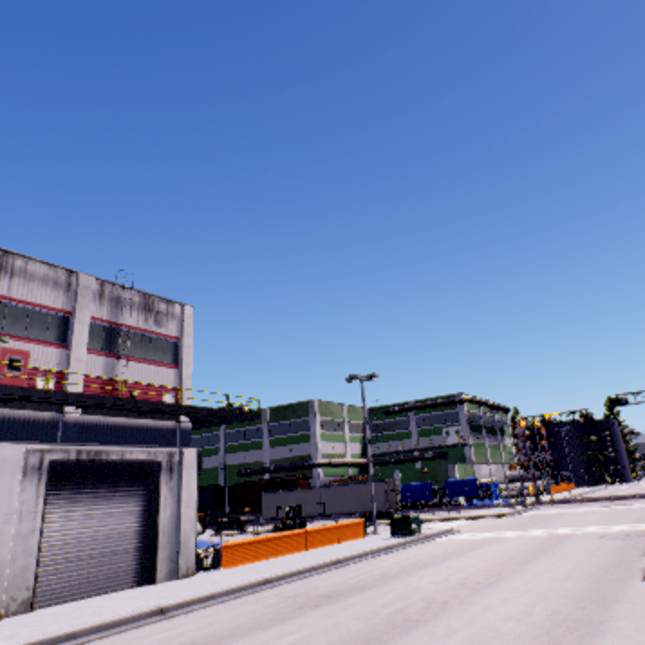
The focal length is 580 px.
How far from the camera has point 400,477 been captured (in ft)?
272

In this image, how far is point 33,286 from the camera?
1195 inches

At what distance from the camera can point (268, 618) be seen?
16.4 m

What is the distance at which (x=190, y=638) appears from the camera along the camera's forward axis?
49.0 ft

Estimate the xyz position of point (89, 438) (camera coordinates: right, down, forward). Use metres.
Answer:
(-11.99, 5.65, 31.90)

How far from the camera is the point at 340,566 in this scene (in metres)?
25.9

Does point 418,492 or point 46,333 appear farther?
point 418,492

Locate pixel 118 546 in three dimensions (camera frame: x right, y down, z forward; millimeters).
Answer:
(-7432, 7953, 23217)

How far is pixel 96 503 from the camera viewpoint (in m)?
22.7

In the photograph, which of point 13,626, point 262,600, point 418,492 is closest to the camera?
point 13,626

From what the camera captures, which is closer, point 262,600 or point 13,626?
point 13,626

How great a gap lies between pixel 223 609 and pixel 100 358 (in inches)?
731

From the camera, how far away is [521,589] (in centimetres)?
1663

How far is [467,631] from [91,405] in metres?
22.9

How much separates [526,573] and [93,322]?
81.8 ft

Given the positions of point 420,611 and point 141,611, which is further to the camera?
point 141,611

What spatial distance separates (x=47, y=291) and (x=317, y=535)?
63.3ft

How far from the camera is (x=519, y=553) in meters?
24.4

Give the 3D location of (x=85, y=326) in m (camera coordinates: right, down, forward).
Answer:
(-12.76, -0.10, 32.42)

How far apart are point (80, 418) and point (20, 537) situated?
1226 cm

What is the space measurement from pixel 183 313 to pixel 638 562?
94.6 ft

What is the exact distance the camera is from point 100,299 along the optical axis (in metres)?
33.7

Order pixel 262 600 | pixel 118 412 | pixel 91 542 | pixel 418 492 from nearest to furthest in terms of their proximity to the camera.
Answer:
pixel 262 600, pixel 91 542, pixel 118 412, pixel 418 492
